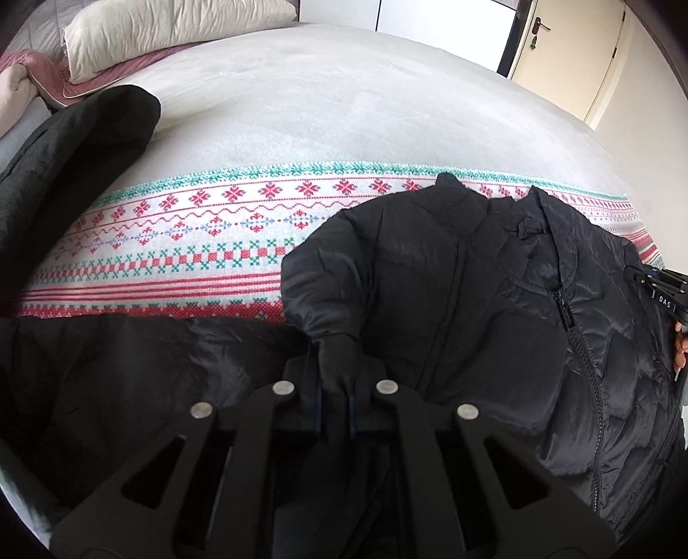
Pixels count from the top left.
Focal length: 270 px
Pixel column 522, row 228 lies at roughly 0.196 m from the camera.
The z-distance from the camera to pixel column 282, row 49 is 0.517 m.
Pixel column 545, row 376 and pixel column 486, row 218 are 0.134 m apart.
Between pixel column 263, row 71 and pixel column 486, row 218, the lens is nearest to pixel column 486, row 218.
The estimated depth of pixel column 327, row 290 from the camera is 0.120 m.
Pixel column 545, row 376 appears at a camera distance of 0.128 m.
